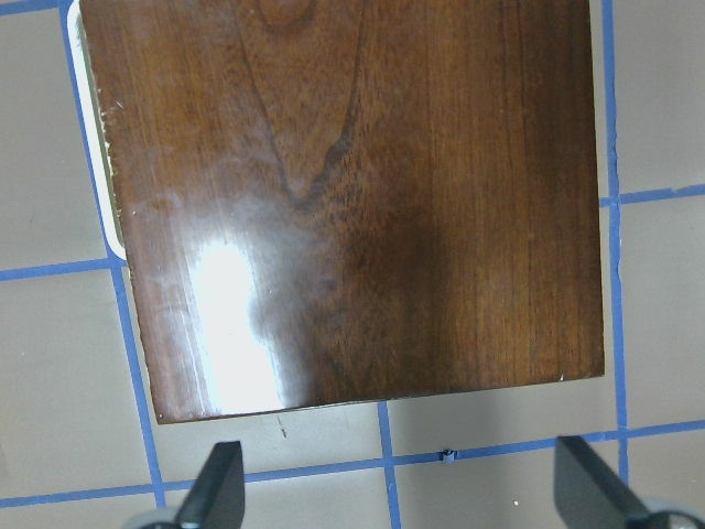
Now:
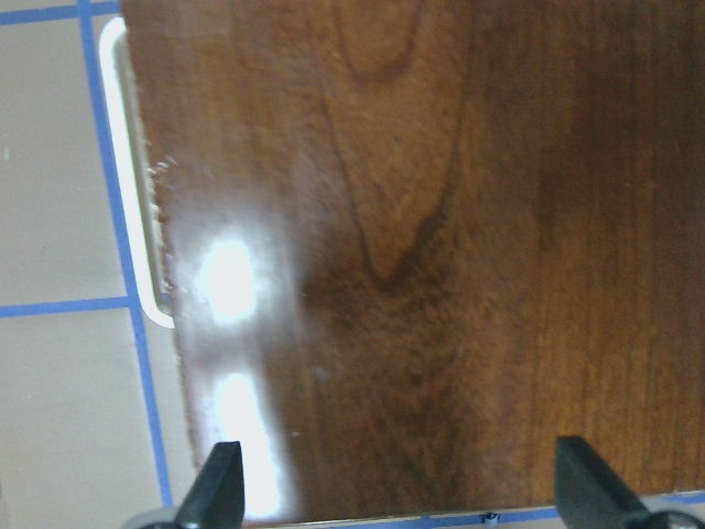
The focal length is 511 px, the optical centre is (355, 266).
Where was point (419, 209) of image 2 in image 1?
[326, 138]
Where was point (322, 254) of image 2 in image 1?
[248, 178]
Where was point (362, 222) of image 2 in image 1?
[280, 150]
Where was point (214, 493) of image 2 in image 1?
on the gripper
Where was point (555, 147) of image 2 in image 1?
[436, 81]
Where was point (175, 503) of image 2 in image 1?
[158, 448]
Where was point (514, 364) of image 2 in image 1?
[415, 268]
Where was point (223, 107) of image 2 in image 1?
[160, 57]
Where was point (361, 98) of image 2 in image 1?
[273, 46]
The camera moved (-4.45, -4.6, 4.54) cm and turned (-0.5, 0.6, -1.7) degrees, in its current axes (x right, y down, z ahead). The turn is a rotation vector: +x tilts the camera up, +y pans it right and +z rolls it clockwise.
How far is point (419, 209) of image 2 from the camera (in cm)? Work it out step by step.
Same point in image 1: (326, 138)
Lens distortion: small
Without the rotation = (326, 138) rotated by (0.5, -0.6, 1.7) degrees = (324, 132)
Disparity in x = 324 − 419 = -95 px
Pixels from centre = 324 − 355 = -31 px
Depth = (focal length × move right − pixels from centre × move ahead) ÷ disparity = (511 × (-4.45) − (-31) × 4.54) ÷ (-95) = (-2273.95 − (-140.74)) ÷ (-95) = -2133.21 ÷ (-95) = 22.5 cm
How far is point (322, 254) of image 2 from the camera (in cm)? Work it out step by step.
Same point in image 1: (248, 178)
Lens distortion: small
Without the rotation = (248, 178) rotated by (0.5, -0.6, 1.7) degrees = (245, 170)
Disparity in y = 170 − 254 = -84 px
Pixels from centre = 170 − 266 = -96 px
Depth = (focal length × move down − pixels from centre × move ahead) ÷ disparity = (511 × (-4.6) − (-96) × 4.54) ÷ (-84) = (-2350.6 − (-435.84)) ÷ (-84) = -1914.76 ÷ (-84) = 22.8 cm
